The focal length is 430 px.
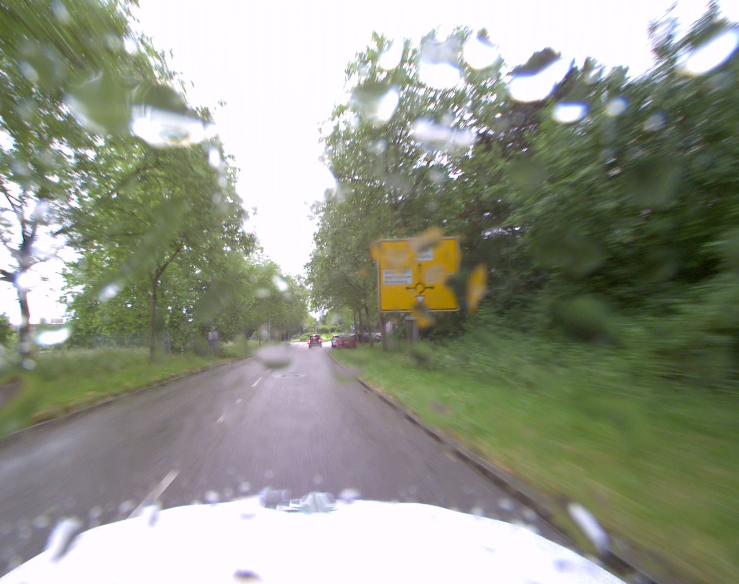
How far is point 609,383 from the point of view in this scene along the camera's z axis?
780cm

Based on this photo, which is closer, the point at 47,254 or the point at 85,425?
the point at 85,425

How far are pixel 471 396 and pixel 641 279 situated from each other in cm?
576

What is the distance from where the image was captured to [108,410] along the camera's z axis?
8.74 m

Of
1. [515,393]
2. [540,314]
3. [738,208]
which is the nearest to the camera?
[515,393]

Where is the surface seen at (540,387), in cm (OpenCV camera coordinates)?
(341, 199, 957)

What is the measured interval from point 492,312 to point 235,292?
66.3ft

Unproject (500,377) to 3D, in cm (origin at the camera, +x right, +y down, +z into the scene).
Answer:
(306, 209, 1114)

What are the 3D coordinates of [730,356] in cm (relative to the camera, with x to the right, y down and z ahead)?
(539, 103, 767)

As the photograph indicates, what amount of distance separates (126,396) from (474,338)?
11337 millimetres

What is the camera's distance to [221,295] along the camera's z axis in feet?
114

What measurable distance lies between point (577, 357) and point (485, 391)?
2527mm

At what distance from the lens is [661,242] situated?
483 inches

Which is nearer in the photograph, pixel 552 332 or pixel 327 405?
pixel 327 405

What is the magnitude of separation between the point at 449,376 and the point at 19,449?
9840mm

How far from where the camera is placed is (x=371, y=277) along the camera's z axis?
51.3 ft

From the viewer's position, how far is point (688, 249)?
12603 mm

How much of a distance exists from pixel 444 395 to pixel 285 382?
6991mm

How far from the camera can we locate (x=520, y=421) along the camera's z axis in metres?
6.24

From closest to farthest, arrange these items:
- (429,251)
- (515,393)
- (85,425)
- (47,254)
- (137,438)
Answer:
1. (137,438)
2. (85,425)
3. (515,393)
4. (429,251)
5. (47,254)

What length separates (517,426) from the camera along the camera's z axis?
616 centimetres

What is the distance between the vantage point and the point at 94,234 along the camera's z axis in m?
12.8

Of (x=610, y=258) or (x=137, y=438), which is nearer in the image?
(x=137, y=438)
